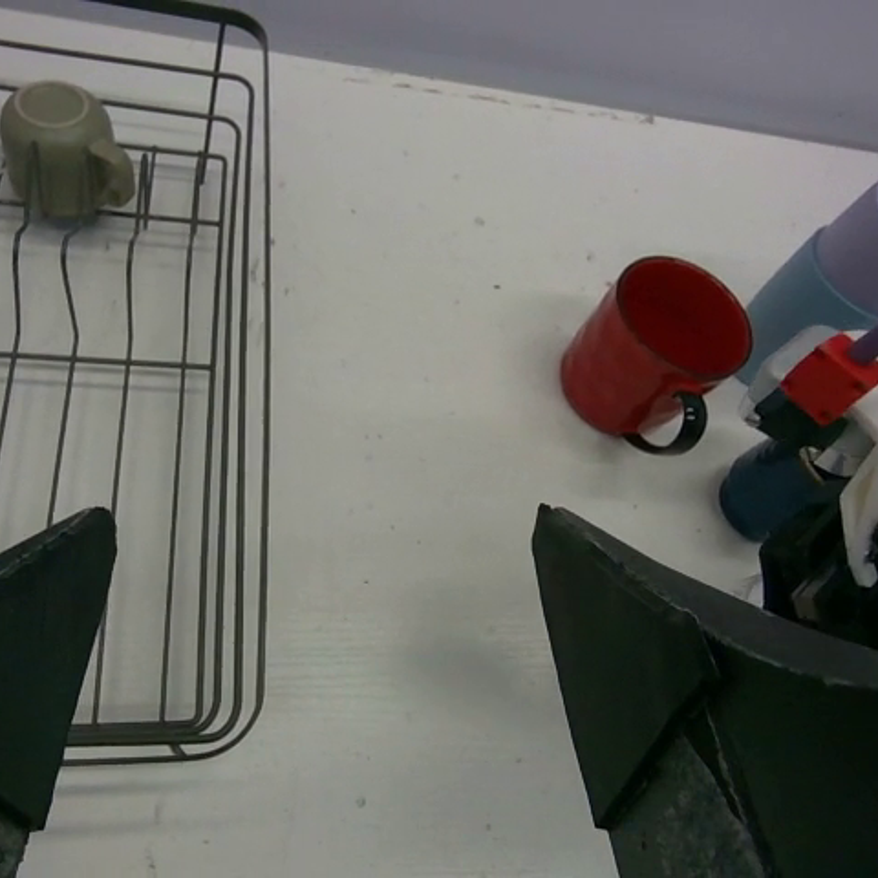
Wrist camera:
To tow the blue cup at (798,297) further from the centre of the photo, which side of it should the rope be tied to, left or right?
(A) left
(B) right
B
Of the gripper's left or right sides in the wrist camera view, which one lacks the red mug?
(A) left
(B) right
A
